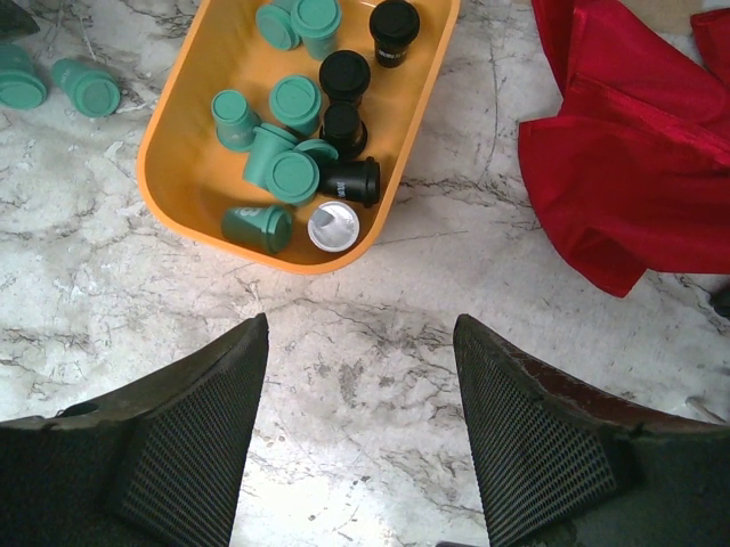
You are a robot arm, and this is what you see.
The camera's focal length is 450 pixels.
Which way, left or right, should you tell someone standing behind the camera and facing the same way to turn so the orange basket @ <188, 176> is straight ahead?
left

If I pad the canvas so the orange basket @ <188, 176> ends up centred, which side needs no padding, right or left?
right

